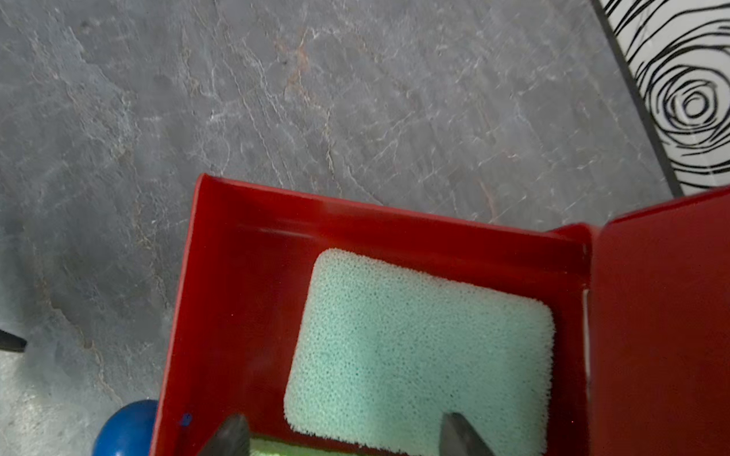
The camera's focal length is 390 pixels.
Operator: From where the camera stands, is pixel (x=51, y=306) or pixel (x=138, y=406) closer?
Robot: pixel (x=138, y=406)
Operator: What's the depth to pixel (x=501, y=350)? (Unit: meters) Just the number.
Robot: 0.175
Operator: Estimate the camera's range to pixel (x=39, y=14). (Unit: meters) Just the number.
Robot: 0.253
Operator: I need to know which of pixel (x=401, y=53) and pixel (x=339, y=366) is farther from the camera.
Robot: pixel (x=401, y=53)
